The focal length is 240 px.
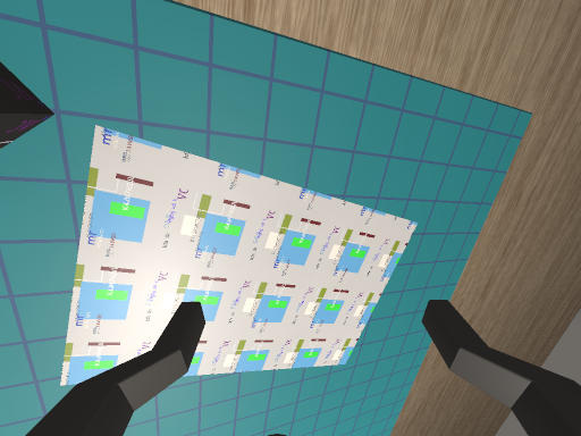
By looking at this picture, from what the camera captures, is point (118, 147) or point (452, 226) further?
point (452, 226)

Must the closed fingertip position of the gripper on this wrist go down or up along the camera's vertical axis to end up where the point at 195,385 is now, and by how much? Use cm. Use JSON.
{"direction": "down", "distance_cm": 12.8}

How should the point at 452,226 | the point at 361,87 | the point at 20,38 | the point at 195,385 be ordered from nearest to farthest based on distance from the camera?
1. the point at 20,38
2. the point at 361,87
3. the point at 195,385
4. the point at 452,226

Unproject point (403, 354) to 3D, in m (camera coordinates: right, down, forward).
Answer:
(0.173, 0.209, 0.370)

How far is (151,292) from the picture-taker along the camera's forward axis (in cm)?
19.4

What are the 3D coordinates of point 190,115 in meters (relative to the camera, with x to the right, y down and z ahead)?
(-0.066, -0.068, 0.159)

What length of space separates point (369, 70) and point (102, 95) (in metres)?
0.18

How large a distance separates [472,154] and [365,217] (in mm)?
142

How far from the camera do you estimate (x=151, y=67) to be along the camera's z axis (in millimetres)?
144

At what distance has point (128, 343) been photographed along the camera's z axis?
204mm

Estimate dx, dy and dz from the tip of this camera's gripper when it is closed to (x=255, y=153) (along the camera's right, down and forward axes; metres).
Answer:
(-0.037, -0.091, 0.074)

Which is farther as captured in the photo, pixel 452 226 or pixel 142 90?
pixel 452 226

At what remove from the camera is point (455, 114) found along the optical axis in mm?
236

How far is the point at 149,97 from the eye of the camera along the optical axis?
14.8 cm

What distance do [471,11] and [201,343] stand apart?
158.1 centimetres

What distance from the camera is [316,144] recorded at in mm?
197

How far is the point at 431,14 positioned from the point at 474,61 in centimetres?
35.2

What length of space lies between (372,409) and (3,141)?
0.53 metres

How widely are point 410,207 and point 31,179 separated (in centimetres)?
30.6

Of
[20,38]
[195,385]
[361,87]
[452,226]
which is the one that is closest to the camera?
[20,38]

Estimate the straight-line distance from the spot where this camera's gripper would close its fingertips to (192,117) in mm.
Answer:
142

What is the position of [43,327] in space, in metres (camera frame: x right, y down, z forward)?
(-0.179, 0.079, 0.176)

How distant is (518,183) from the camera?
163.7cm

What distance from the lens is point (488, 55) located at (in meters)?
1.17

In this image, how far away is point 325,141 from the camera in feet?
0.65

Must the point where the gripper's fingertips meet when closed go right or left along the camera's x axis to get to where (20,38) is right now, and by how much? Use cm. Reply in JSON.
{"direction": "left", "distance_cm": 14.6}

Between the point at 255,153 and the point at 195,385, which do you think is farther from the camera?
the point at 195,385
